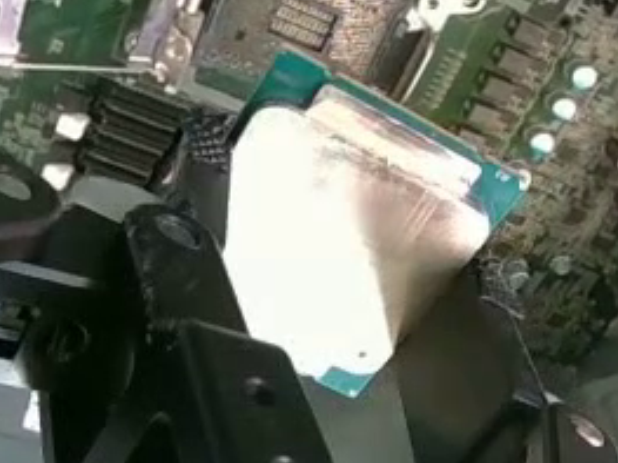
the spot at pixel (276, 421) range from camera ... 82 millimeters.
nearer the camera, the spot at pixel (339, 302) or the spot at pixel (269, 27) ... The spot at pixel (339, 302).
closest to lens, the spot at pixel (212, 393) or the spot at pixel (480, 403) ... The spot at pixel (212, 393).
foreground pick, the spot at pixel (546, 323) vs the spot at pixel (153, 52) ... The spot at pixel (153, 52).
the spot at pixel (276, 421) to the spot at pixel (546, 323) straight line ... 309 millimeters.
